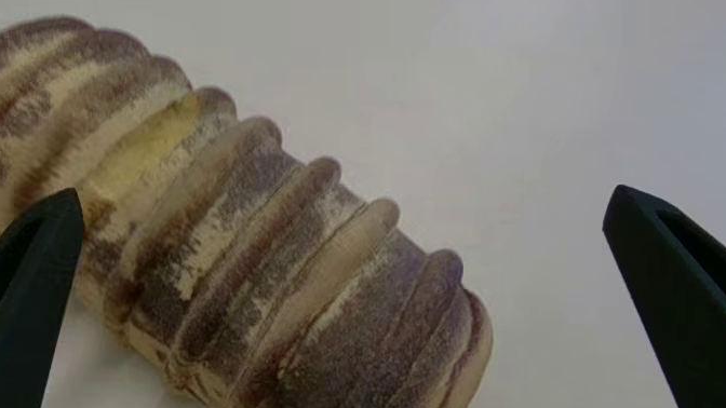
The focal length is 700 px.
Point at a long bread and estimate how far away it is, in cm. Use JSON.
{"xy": [204, 261], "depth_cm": 15.2}
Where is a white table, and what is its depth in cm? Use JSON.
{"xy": [572, 35], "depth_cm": 29.7}
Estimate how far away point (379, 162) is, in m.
0.233
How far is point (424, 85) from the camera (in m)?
0.259
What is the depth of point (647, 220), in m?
0.108
